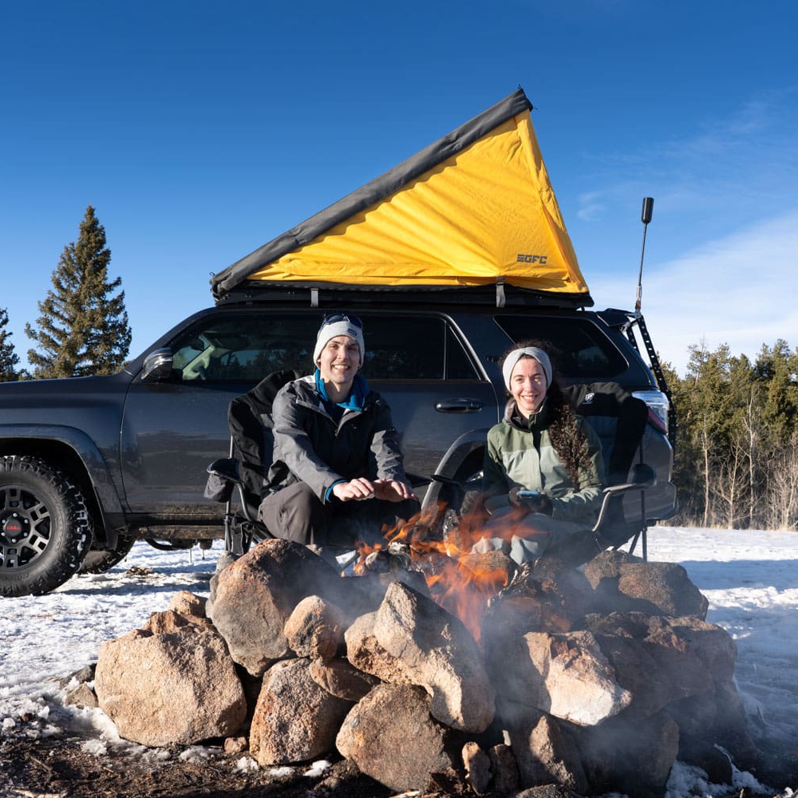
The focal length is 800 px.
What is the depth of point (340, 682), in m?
2.438
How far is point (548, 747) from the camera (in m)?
2.248
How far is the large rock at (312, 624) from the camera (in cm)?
245.1
